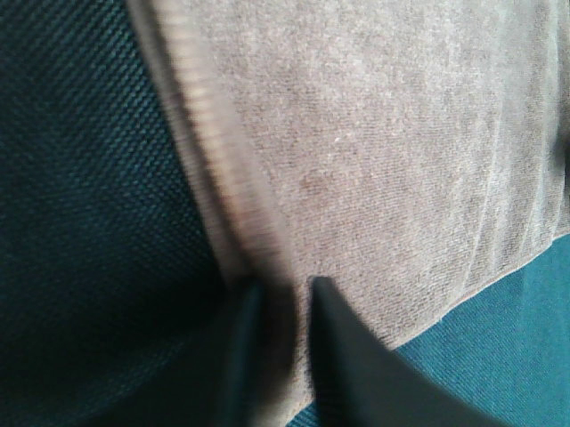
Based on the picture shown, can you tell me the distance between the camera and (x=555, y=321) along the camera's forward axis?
0.31 meters

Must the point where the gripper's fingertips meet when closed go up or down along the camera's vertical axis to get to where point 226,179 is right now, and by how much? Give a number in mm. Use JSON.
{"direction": "up", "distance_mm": 36}

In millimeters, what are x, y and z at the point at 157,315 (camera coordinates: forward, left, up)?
(113, 32, -31)

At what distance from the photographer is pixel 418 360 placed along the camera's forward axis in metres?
0.20

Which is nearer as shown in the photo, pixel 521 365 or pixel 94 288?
pixel 94 288

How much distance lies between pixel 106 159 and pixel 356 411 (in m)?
0.08

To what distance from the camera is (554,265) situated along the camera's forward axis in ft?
0.99

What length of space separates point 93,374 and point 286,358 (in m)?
0.05

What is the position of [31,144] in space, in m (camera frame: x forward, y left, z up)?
(0.096, 0.054, 0.011)

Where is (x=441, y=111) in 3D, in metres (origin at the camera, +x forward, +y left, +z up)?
(0.202, -0.072, 0.038)

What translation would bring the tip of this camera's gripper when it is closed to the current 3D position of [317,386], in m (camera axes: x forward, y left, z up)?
(-0.019, -0.008, -0.012)

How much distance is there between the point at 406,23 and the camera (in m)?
0.18

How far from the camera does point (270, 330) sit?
0.13 m

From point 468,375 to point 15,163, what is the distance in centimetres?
22.2

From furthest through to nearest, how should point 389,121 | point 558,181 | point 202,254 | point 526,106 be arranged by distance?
point 558,181, point 526,106, point 389,121, point 202,254

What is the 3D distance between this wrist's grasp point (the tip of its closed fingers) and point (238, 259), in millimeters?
18

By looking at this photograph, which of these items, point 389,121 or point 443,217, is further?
point 443,217

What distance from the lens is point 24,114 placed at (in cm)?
9.5

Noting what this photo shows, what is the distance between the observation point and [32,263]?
0.315 feet

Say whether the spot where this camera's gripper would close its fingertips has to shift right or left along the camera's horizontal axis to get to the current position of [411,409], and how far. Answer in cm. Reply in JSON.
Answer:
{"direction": "right", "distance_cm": 1.8}

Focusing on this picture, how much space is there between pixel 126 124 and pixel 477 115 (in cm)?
18.2

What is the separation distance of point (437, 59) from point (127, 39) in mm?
143

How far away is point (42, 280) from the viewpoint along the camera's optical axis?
97mm

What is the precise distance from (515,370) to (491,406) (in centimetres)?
3.3

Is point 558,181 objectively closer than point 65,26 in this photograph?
No

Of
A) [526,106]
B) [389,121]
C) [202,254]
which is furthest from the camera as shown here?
[526,106]

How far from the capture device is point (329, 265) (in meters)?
0.16
